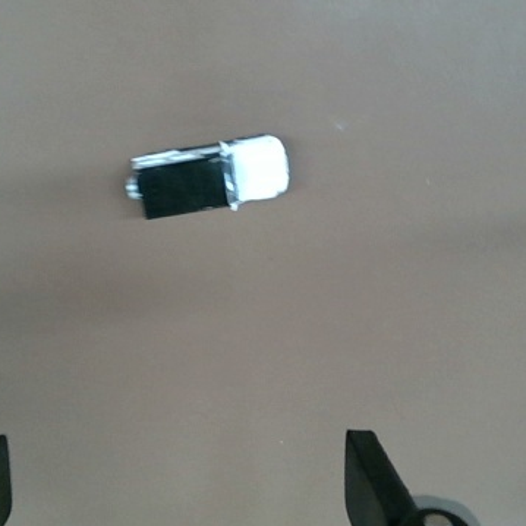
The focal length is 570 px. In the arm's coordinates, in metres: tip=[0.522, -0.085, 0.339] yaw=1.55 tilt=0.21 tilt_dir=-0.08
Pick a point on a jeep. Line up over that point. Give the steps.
Jeep: at (208, 178)
Where the gripper would land: (209, 189)
Offset right in the image ≈ 0.000 m
Offset up in the image ≈ 0.010 m
Image right, in the arm's axes = (cos(yaw), sin(yaw)) = (cos(1.55), sin(1.55)) = (0.021, 1.000)
Image up, in the arm's axes = (-sin(yaw), cos(yaw)) = (-1.000, 0.021)
Move = offset right · image right + offset up · image up = 0.000 · (0.021, 1.000) + 0.010 · (-1.000, 0.021) = (-0.010, 0.000) m
New position = tip + move = (0.522, -0.085) + (-0.010, 0.000) = (0.512, -0.085) m
Length of the move = √((-0.010)² + 0.000²) = 0.010 m
Lined up already (within 0.02 m)? 0.010 < 0.02, so yes
